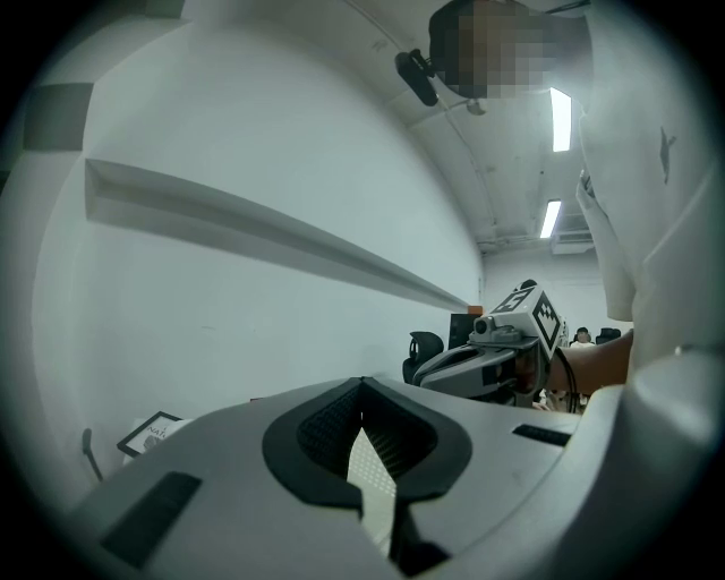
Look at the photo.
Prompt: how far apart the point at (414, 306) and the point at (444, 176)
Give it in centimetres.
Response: 209.3

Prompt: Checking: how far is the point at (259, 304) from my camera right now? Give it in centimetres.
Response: 62.9

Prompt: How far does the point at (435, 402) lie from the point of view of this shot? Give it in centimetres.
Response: 7.2

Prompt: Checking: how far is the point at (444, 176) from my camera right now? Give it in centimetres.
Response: 210.6

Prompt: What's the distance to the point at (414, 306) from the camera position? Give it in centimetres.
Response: 147.8

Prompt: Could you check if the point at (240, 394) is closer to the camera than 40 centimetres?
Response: nope

